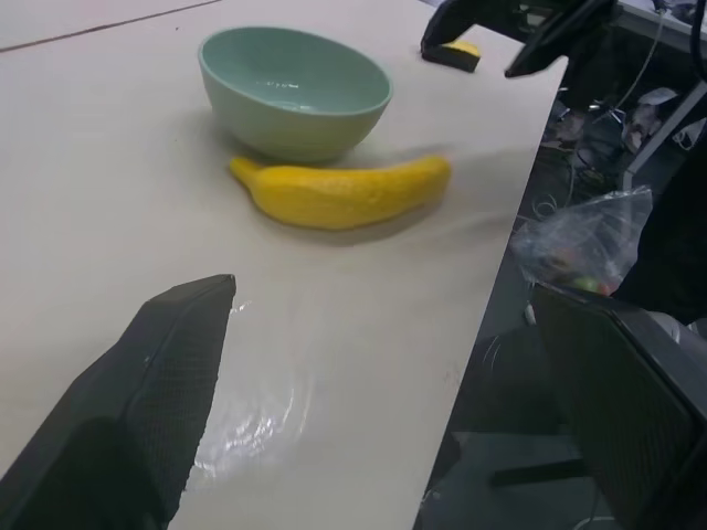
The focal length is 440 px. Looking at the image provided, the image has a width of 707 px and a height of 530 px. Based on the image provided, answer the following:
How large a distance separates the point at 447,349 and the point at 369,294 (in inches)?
2.01

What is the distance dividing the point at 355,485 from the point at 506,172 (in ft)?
0.95

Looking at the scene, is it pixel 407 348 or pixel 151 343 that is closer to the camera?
pixel 151 343

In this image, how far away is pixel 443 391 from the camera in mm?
212

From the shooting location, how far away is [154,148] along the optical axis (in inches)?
11.19

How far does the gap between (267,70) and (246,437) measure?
0.870 feet

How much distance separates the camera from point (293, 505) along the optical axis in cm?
16.2

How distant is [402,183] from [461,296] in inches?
3.02

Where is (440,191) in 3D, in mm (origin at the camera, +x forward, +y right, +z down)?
(297, 59, -51)

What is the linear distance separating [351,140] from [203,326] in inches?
9.10

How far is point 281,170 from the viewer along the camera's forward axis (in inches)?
9.99

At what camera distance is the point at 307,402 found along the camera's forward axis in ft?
0.63

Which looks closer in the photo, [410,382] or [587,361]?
[587,361]

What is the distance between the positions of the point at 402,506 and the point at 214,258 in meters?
0.15

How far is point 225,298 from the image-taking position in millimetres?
95

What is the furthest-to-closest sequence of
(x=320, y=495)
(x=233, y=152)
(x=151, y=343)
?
(x=233, y=152)
(x=320, y=495)
(x=151, y=343)

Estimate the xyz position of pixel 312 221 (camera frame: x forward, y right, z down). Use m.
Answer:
(0.252, -0.024, -0.026)

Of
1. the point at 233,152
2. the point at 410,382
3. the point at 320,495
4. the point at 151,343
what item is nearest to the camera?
the point at 151,343

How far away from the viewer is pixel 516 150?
406 millimetres

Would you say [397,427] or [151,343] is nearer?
[151,343]

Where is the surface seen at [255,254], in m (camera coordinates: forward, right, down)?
(0.242, -0.054, -0.007)

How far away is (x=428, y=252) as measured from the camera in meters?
0.28

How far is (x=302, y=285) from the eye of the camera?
0.770 ft
